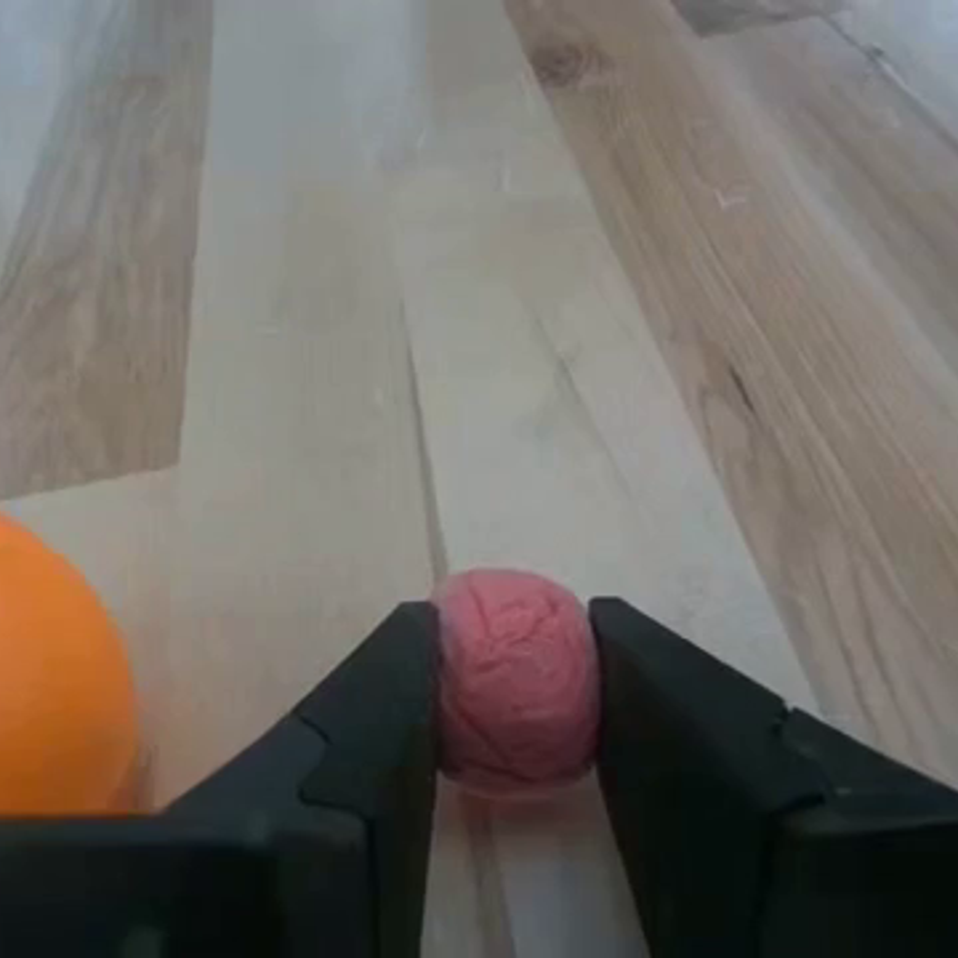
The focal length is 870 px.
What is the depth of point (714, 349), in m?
0.149
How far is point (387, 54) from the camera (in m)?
0.238
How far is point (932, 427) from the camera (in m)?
0.132
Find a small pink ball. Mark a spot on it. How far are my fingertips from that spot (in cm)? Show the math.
Where the fingertips would meet: pixel (514, 633), depth ≈ 10.9 cm
Small pink ball: pixel (517, 679), depth ≈ 9.1 cm
Forward = object depth - fingertip depth = 9.1 - 10.9 = -1.8 cm
Right of the fingertips ≈ -0.1 cm
Down from the fingertips ≈ 0.2 cm
Straight-line distance = sqrt(forward^2 + right^2 + down^2) = sqrt((-1.8)^2 + (-0.1)^2 + 0.2^2) = 1.8 cm
